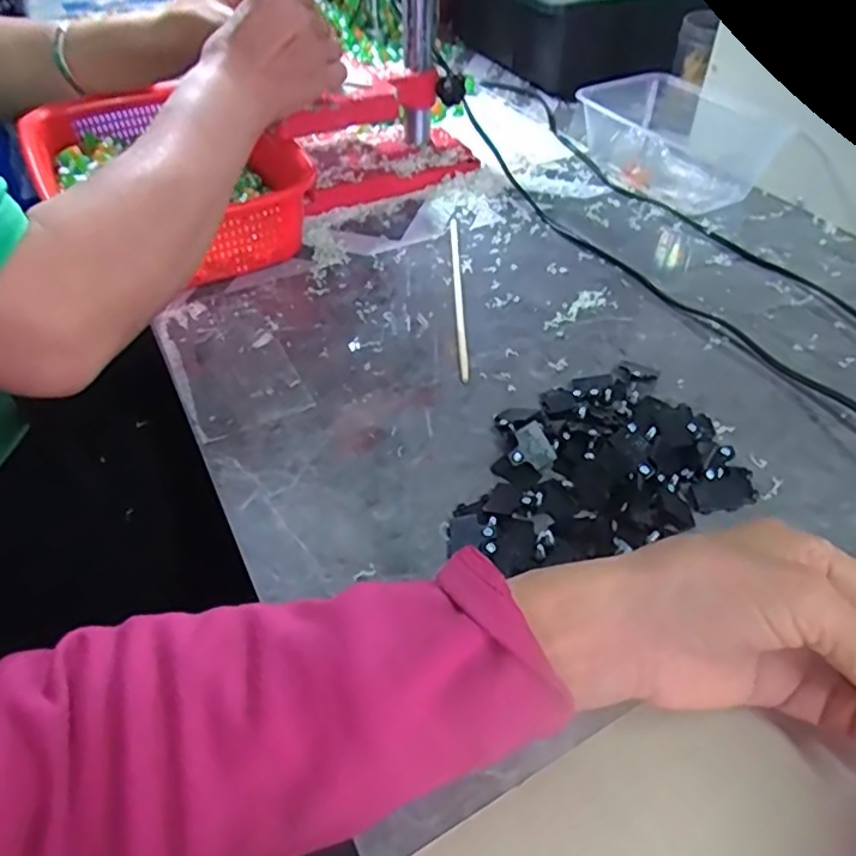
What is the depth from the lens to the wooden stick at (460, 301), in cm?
48.3
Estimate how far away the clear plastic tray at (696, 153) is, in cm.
60.4
